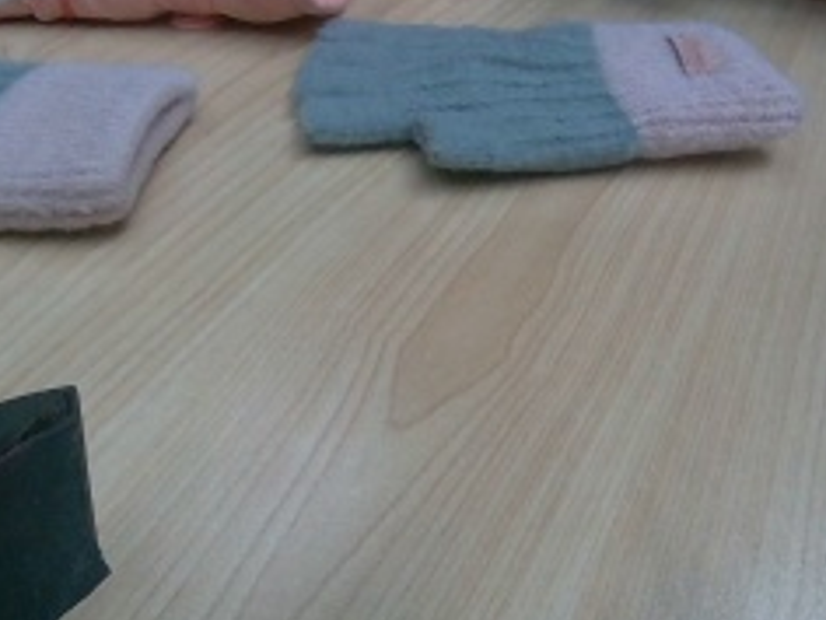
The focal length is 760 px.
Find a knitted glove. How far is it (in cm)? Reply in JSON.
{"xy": [558, 96], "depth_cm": 24.2}
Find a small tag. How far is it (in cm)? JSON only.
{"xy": [705, 57], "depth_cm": 25.0}
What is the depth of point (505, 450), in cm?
15.8
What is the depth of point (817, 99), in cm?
27.5
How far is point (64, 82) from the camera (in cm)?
23.7
